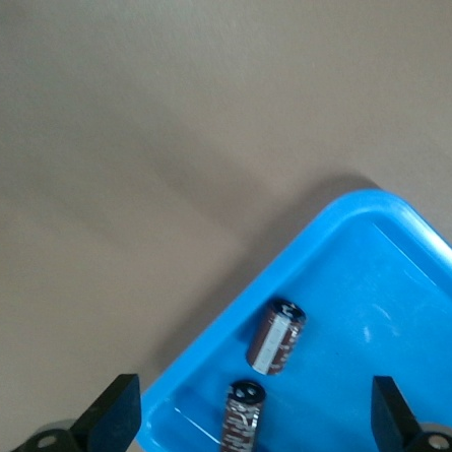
**To place the blue tray at pixel x=397, y=309 at the horizontal centre of the image, should we move it left or right?
Options: left | right**
left

**To get the dark brown capacitor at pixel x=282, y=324 over to the blue tray at pixel x=397, y=309, would it have to go right or left in the image?
Options: left | right**
right

**Will the fingertips go beyond the dark brown capacitor if the gripper is pushed forward 4.4 centimeters?
Options: Yes | No**
No

